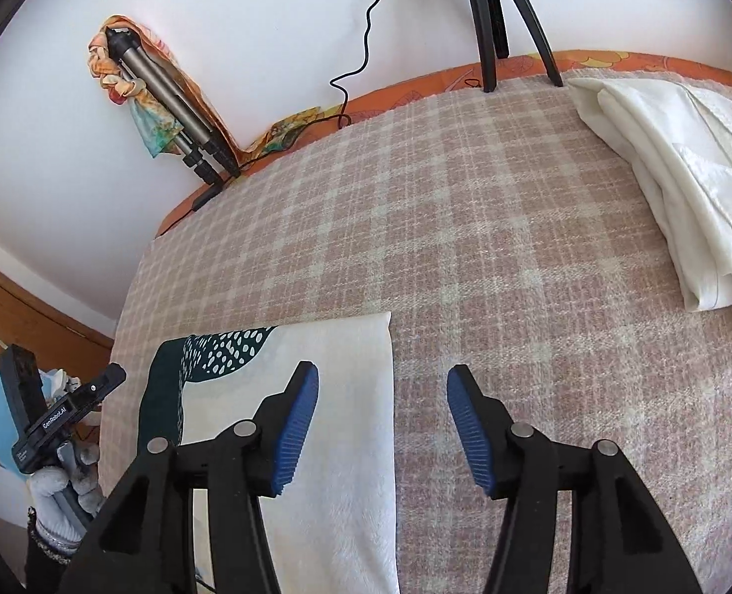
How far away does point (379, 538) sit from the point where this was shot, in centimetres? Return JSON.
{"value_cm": 12.5}
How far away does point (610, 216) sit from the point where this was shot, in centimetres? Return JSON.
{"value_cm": 14.0}
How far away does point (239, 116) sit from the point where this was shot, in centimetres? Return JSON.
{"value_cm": 35.8}
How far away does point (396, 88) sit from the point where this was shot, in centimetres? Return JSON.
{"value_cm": 31.8}
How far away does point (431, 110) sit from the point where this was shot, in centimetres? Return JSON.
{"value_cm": 25.9}
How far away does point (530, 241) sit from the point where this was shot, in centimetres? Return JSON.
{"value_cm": 16.0}
